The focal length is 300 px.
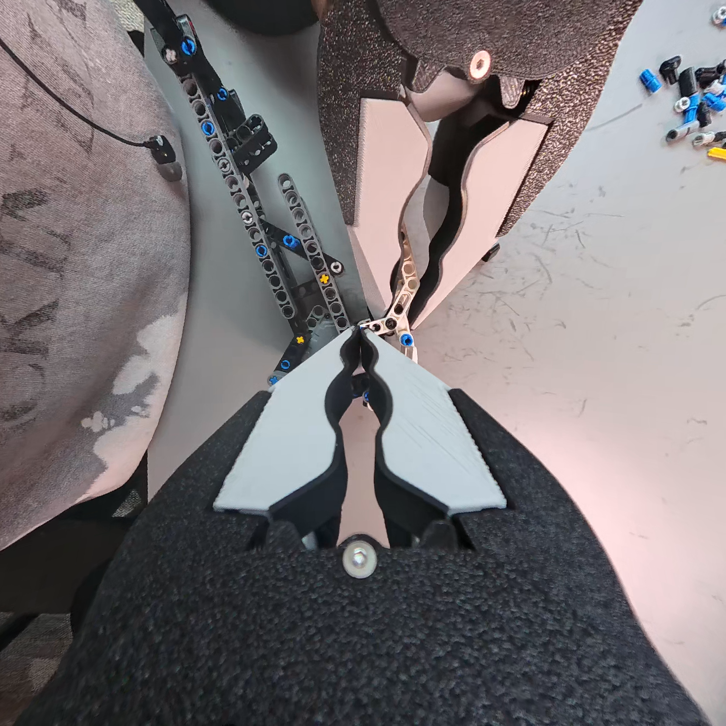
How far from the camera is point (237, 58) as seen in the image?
19.5 cm

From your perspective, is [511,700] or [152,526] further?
[152,526]

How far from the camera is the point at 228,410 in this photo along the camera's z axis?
0.22 m

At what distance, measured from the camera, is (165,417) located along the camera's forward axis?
21.7 centimetres

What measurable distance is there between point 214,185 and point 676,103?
32.2 cm

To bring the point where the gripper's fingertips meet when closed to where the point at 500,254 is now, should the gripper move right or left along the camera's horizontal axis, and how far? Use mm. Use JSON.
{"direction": "right", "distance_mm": 98}

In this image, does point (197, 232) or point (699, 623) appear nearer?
point (197, 232)

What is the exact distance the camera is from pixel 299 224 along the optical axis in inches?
5.75

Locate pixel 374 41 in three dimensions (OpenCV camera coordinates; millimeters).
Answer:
(3, -91, 86)

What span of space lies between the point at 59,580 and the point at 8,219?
34.2 cm

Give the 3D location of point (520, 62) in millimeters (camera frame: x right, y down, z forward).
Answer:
(46, -88, 90)

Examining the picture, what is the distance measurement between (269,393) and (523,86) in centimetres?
13.1

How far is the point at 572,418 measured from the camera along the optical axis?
0.23 meters

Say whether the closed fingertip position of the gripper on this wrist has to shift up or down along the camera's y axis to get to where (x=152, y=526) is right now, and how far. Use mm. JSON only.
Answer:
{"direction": "down", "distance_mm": 47}

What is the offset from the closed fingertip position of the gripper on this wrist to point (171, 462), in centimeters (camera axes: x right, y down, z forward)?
(-13.9, 8.6, 6.8)

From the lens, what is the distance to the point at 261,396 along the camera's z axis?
0.09 m

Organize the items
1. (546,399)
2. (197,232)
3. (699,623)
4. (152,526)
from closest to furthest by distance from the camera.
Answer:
(152,526)
(197,232)
(546,399)
(699,623)

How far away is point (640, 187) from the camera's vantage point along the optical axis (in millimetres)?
217

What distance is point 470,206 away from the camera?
0.12 meters

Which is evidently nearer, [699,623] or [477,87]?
[477,87]

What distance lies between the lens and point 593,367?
0.23m

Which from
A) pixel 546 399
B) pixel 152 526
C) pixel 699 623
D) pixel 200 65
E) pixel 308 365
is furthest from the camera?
pixel 699 623

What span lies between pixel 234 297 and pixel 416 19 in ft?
0.57

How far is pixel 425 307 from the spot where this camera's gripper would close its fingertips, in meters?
0.04

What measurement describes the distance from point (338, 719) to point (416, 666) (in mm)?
11

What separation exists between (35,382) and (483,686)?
0.647 feet

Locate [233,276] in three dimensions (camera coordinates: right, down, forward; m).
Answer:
(-0.089, -0.060, 0.210)
